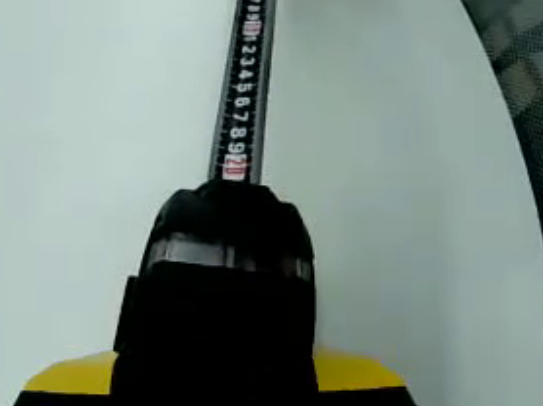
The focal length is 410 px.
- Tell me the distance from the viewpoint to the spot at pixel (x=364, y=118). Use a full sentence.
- The estimated depth of the spot at pixel (x=364, y=118) from the camera is 0.235 m.
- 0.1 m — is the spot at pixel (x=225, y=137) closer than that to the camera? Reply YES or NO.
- NO
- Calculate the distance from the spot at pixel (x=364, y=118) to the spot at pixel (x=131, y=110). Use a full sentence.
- As the crow flies, the spot at pixel (x=364, y=118) to the spot at pixel (x=131, y=110) is 0.132 m.
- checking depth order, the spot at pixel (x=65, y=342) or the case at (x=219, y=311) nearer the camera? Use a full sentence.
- In this photo, of the spot at pixel (x=65, y=342) and the case at (x=219, y=311), the one closer to the camera is the case at (x=219, y=311).
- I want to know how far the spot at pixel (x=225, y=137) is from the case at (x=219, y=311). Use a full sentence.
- The distance separating the spot at pixel (x=225, y=137) and the case at (x=219, y=311) is roughly 0.128 m.
